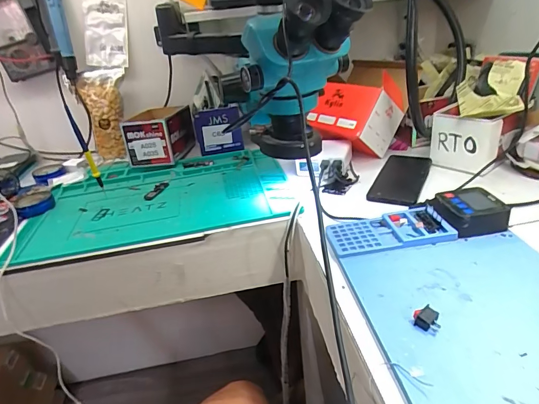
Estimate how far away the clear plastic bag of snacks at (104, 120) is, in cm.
85.0
